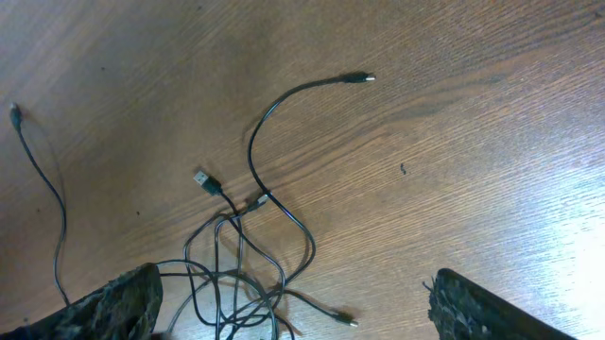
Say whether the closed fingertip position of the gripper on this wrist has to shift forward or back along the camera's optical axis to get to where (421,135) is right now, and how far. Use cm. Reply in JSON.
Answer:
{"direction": "forward", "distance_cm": 17.6}

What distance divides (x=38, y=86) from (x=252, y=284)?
1.374 ft

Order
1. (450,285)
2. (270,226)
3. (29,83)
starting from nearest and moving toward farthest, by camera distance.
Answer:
(450,285) → (270,226) → (29,83)

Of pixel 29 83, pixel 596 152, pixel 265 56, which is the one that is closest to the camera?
pixel 596 152

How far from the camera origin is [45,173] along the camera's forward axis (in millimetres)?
462

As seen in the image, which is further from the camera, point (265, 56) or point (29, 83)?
point (29, 83)

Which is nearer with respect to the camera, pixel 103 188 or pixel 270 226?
pixel 270 226

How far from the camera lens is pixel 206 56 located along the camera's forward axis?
335 mm

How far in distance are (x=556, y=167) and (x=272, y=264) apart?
10.95 inches

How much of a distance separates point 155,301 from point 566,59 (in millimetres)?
305

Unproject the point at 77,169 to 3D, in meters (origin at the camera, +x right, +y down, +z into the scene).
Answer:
(-0.320, 0.001, 0.436)

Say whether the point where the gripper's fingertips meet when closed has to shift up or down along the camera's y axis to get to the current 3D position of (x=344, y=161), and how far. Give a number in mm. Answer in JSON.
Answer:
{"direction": "up", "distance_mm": 42}

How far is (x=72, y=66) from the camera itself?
409mm

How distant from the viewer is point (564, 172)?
23.9cm

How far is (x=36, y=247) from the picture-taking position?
499mm

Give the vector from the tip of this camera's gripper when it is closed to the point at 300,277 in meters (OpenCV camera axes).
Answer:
(0.001, 0.084, 0.240)

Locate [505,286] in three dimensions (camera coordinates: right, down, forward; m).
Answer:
(0.180, 0.103, 0.266)

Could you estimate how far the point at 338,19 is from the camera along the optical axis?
0.281 metres

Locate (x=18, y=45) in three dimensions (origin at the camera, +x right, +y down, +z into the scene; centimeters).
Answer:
(-40.6, -17.8, 44.0)

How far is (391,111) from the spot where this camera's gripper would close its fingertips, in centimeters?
21.8

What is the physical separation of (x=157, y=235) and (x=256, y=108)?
0.725 feet

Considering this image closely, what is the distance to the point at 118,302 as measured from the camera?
0.237 ft

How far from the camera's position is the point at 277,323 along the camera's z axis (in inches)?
13.99

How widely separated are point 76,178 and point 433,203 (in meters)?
0.474

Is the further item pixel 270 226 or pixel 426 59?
pixel 270 226

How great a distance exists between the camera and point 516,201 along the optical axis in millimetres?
253

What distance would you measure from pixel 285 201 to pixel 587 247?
260 mm
